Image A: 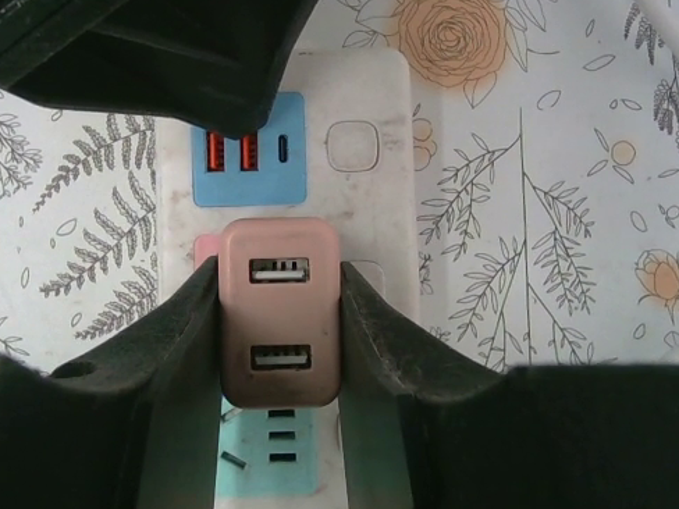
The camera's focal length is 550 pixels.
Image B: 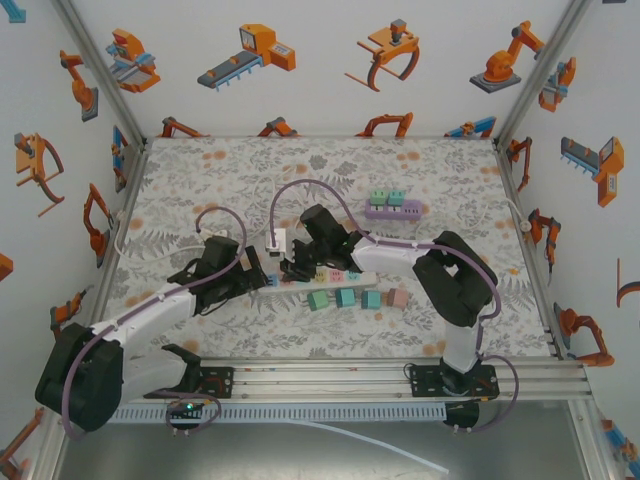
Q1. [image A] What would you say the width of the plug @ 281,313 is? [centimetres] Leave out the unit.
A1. 2.5

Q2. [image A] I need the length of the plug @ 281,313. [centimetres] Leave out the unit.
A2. 4.0

